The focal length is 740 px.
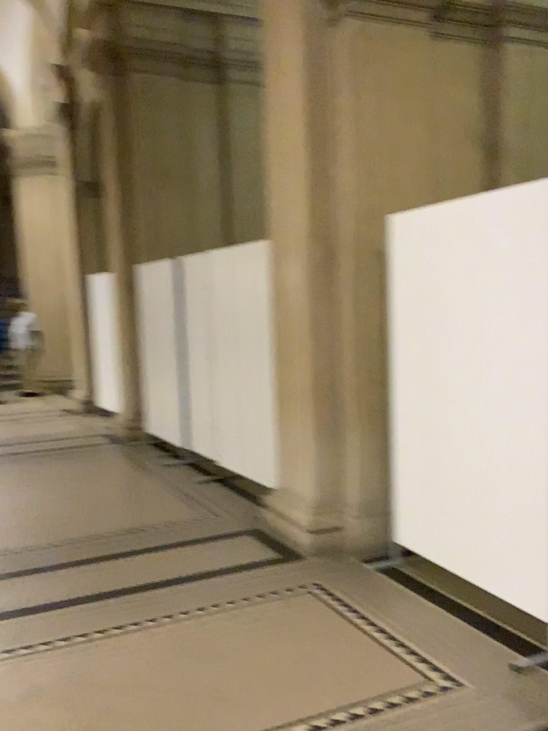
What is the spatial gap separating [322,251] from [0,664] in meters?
2.68

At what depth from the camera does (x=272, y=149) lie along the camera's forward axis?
4.45m

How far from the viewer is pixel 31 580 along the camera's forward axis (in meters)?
4.06

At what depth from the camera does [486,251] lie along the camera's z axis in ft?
10.5

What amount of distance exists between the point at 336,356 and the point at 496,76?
80.1 inches

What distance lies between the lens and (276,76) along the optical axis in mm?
4377

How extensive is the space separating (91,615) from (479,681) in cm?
184

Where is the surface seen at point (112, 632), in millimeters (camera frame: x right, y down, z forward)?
(-741, 1223, 3376)

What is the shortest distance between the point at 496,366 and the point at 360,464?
134 cm

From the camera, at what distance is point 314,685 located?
2.83 meters

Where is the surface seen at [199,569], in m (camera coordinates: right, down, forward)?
(-0.42, 1.14, 4.13)

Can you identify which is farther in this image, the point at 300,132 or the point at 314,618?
the point at 300,132

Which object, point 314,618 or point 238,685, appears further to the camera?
point 314,618

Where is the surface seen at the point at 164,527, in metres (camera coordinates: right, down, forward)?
(-0.72, 1.07, 4.88)

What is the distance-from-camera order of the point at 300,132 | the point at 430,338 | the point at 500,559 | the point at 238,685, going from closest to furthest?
the point at 238,685 < the point at 500,559 < the point at 430,338 < the point at 300,132

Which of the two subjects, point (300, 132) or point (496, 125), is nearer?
point (300, 132)

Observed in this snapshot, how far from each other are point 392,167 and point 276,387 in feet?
4.80

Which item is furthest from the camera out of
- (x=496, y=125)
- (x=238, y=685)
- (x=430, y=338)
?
(x=496, y=125)

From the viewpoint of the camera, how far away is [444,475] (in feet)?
11.8

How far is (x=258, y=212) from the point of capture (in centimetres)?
491

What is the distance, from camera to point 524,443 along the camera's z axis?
121 inches

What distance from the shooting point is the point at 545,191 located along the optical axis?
2.90 m

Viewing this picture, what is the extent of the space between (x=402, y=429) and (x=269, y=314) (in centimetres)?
119
